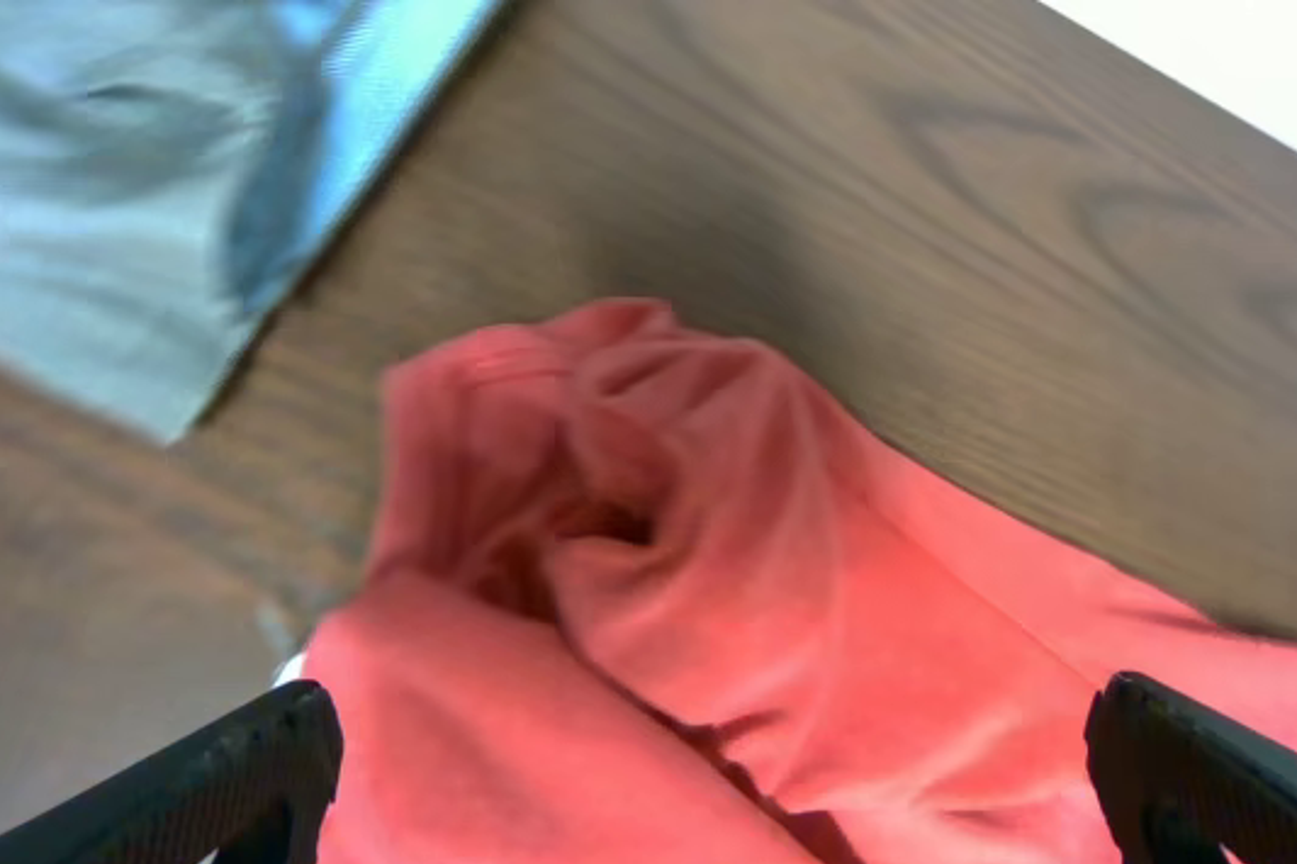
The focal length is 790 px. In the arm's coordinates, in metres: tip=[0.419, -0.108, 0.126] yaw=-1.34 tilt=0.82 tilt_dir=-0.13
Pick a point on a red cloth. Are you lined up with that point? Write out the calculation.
Red cloth: pixel (702, 655)
Going straight down, the gripper lands at: (572, 700)
Error right in the picture ~ 0.031 m
Error up in the picture ~ 0.010 m
Picture right, in the arm's axes = (cos(yaw), sin(yaw)) = (cos(-1.34), sin(-1.34)) = (0.229, -0.973)
Picture up, in the arm's axes = (-sin(yaw), cos(yaw)) = (0.973, 0.229)
Move = error right * picture right + error up * picture up = 0.031 * (0.229, -0.973) + 0.010 * (0.973, 0.229) = (0.017, -0.028) m
New position = tip + move = (0.419, -0.108) + (0.017, -0.028) = (0.436, -0.136) m
Length of the move = sqrt(0.017**2 + (-0.028)**2) = 0.033 m
Lined up (within 0.02 m)? 0.033 >= 0.02, so no
